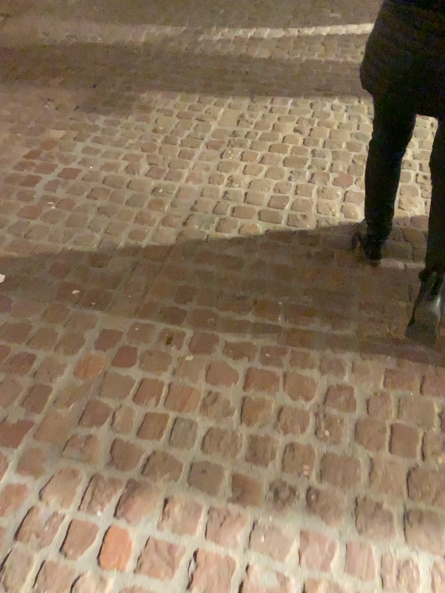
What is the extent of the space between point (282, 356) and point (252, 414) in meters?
0.24

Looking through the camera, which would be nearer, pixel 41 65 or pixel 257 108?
pixel 257 108

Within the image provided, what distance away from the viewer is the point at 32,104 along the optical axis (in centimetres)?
290

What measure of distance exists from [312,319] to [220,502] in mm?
693

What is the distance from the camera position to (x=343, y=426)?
1.38 m

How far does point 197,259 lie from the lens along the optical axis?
1911 mm

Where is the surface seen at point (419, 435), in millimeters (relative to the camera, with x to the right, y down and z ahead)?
(545, 400, 1354)

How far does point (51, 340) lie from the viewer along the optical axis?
162 cm

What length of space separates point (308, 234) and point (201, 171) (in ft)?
2.22

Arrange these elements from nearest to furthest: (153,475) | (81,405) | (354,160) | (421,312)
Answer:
1. (153,475)
2. (81,405)
3. (421,312)
4. (354,160)

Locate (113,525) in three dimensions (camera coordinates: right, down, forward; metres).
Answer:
(-0.26, 0.57, 1.20)

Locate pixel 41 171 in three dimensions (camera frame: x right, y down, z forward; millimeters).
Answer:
(-865, -572, 2365)

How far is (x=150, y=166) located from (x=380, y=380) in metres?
1.52

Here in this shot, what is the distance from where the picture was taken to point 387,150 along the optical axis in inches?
61.1

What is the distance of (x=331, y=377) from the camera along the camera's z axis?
1.51 meters

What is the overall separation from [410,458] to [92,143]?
6.90 feet

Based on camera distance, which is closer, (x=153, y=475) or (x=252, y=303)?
(x=153, y=475)

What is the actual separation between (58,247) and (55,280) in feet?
0.63

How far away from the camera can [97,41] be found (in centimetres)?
363

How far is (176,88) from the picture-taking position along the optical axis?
3082 mm

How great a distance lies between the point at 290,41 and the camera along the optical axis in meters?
3.60

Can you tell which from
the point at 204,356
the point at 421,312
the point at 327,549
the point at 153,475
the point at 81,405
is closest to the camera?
the point at 327,549

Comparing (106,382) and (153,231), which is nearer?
(106,382)
